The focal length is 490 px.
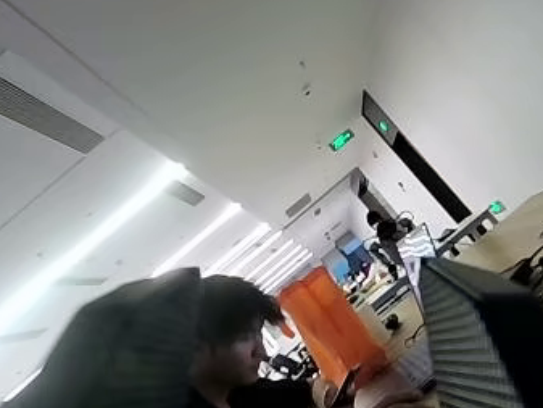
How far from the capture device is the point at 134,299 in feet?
0.244

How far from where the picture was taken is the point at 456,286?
2.96 inches

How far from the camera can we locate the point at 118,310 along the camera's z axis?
0.071 metres

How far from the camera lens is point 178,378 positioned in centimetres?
8.2

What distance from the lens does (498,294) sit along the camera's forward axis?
0.070 metres

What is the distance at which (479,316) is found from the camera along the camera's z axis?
6.7 centimetres

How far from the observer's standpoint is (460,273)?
0.264 ft

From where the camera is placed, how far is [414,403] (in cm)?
60.4
